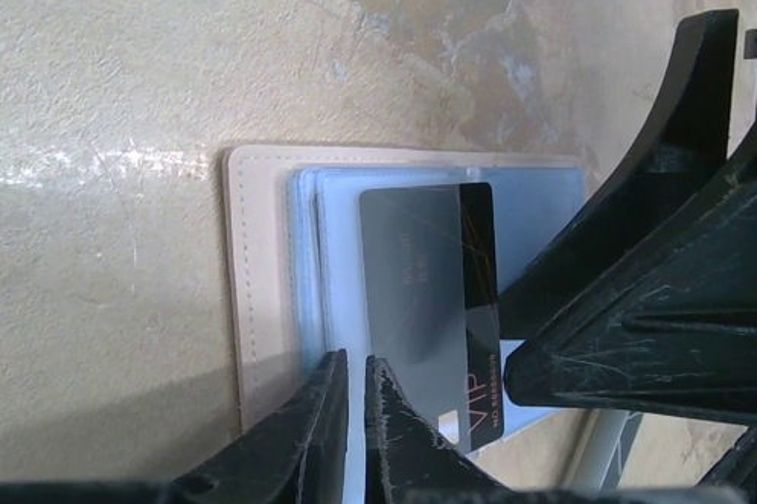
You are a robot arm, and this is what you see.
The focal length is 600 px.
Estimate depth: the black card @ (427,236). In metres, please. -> 0.172 m.
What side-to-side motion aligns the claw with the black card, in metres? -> Right 0.020 m.
